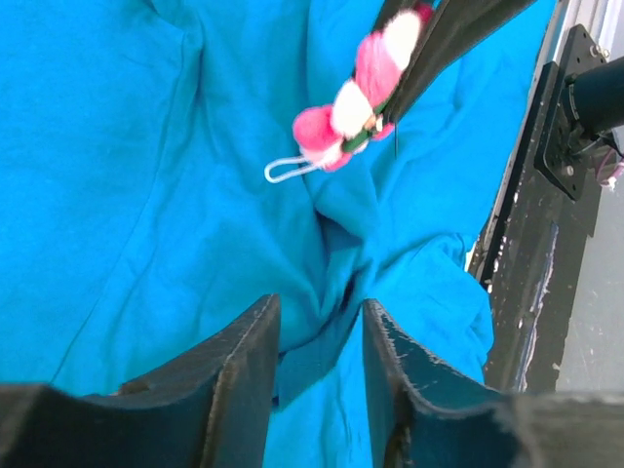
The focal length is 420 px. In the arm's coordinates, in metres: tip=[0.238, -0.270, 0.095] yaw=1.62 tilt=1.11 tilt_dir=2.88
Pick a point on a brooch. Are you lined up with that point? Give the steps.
Brooch: at (352, 97)
Spot straight below the gripper: (241, 307)
Gap right in the image ≈ -0.007 m (measured in the arm's xy plane; from this camera angle, the point appears right of the landing spot)
Gap up in the image ≈ 0.063 m
Image right, in the arm's axes = (cos(yaw), sin(yaw)) = (cos(1.62), sin(1.62)) = (-0.049, 0.999)
Image up, in the arm's axes = (-sin(yaw), cos(yaw)) = (-0.999, -0.049)
Move = gap right * image right + gap up * image up = -0.007 * (-0.049, 0.999) + 0.063 * (-0.999, -0.049) = (-0.063, -0.010) m
Goal = tip + move = (0.238, -0.270) + (-0.063, -0.010) = (0.175, -0.280) m
Distance to move = sqrt((-0.063)^2 + (-0.010)^2) = 0.064 m
Lined up (within 0.02 m)? 0.064 >= 0.02, so no
